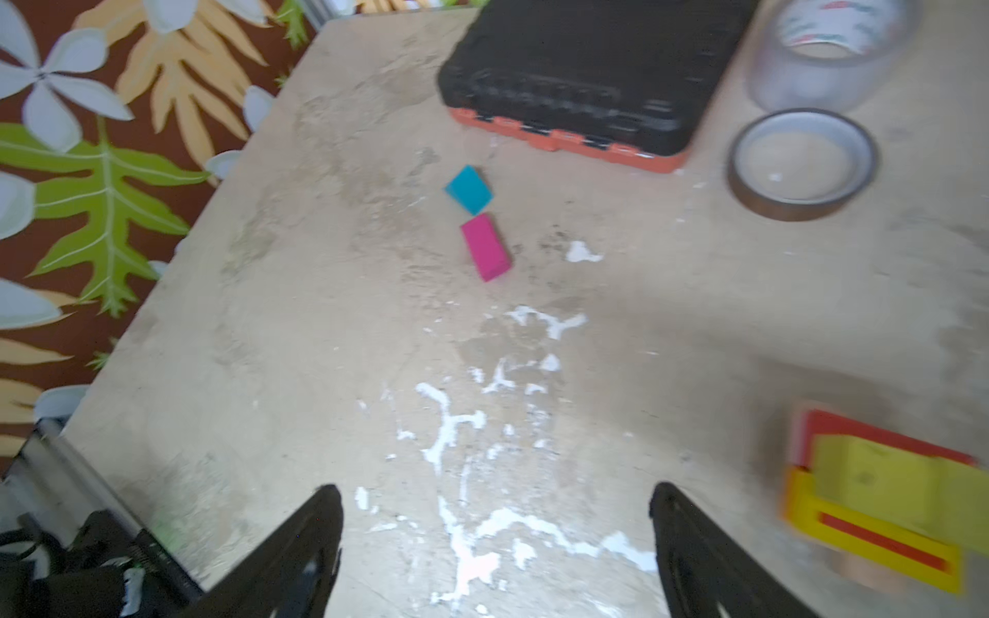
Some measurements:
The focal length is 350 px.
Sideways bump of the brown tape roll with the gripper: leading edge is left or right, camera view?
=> right
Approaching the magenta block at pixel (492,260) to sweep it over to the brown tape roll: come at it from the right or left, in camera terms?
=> left
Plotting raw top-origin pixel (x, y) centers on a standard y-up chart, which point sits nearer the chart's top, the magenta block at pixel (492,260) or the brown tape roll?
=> the magenta block
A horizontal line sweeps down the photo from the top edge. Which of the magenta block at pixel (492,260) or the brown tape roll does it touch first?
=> the brown tape roll
